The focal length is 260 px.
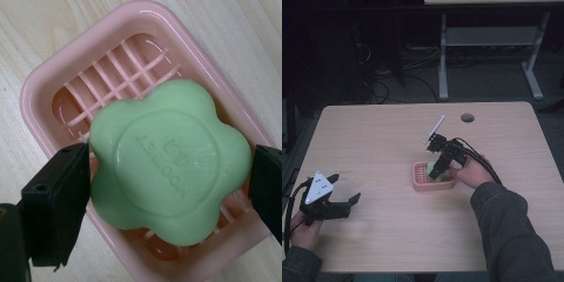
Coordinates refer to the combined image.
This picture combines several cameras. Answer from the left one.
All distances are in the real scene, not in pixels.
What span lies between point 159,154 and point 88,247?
0.285ft

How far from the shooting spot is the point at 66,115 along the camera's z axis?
0.128 m

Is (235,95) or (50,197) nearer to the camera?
(50,197)

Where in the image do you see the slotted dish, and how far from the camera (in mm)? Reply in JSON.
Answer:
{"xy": [50, 88], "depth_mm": 120}

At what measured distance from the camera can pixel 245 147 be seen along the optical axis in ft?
0.284

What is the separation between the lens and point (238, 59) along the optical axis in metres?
0.142

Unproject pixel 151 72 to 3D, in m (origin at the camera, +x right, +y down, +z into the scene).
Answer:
(0.005, -0.034, 0.127)

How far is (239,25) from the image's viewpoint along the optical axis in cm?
14.2

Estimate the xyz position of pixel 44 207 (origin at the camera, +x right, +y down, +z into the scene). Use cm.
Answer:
(-2.4, 1.7, 6.5)

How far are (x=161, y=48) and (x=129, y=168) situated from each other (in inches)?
2.47

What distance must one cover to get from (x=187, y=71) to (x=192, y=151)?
0.046m

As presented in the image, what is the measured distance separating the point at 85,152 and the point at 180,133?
0.112 ft

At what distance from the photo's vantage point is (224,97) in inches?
4.43

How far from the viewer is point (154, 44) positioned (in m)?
0.122

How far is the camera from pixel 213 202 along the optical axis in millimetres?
92

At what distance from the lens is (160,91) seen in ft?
0.319

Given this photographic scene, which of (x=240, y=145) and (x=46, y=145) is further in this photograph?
(x=46, y=145)
